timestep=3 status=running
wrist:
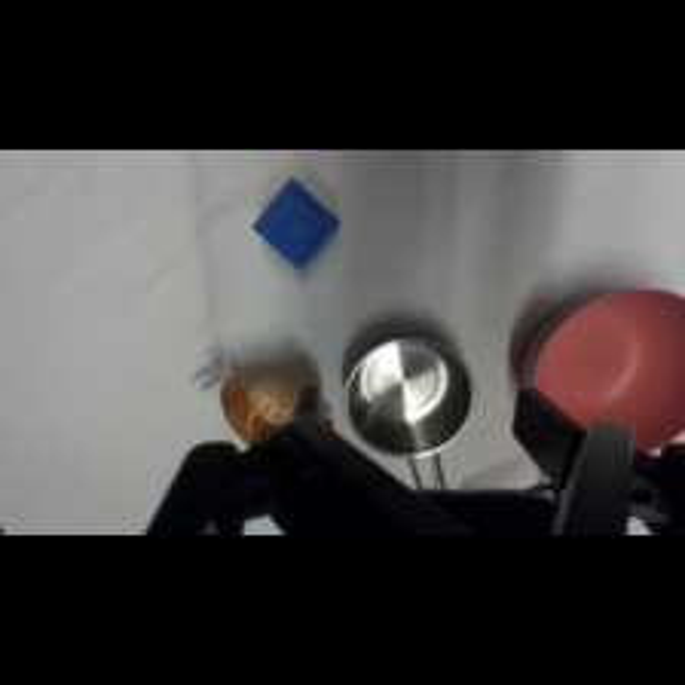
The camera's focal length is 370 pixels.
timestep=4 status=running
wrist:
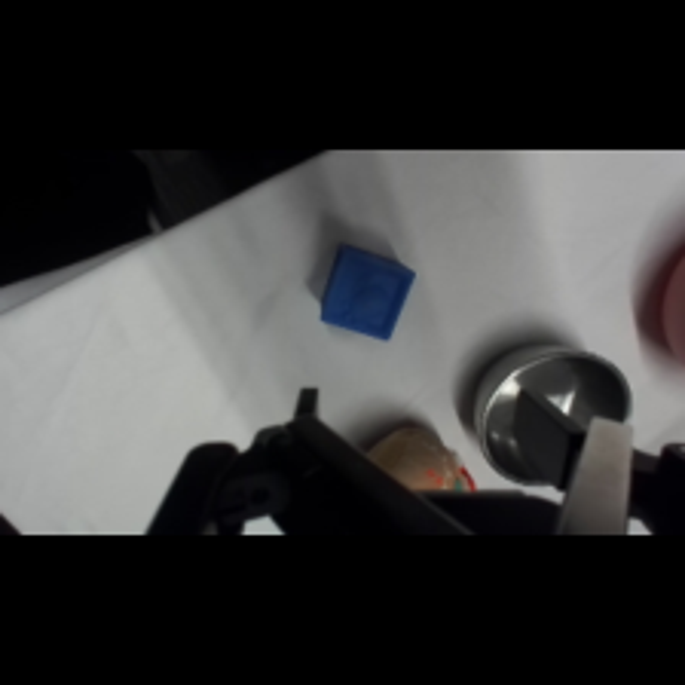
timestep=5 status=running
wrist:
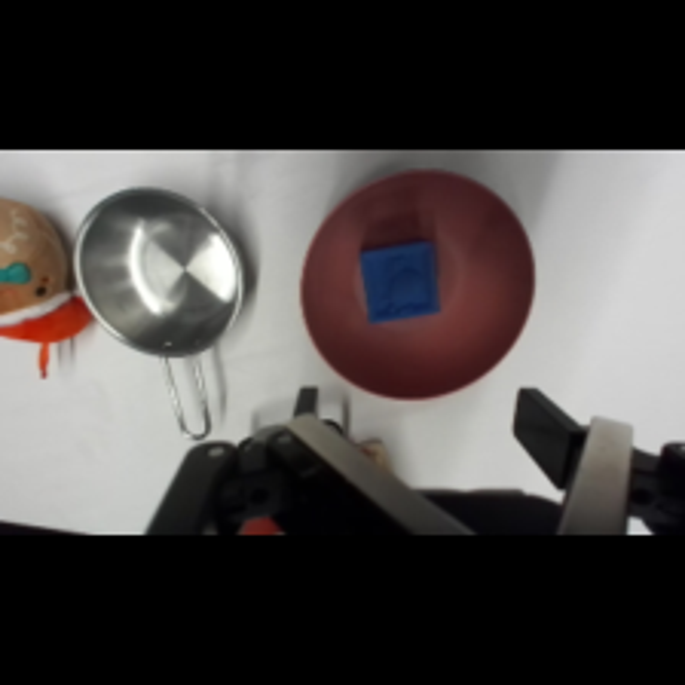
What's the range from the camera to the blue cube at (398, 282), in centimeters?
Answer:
29.7
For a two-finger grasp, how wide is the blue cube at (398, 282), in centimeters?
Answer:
5.6
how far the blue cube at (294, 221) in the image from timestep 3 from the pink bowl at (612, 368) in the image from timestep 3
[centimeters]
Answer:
36.9
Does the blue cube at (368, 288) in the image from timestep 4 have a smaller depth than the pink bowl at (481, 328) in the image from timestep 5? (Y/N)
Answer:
Y
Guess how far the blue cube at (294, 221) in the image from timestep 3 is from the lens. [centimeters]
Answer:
32.6
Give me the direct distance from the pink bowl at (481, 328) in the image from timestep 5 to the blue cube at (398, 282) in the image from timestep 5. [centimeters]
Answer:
8.3
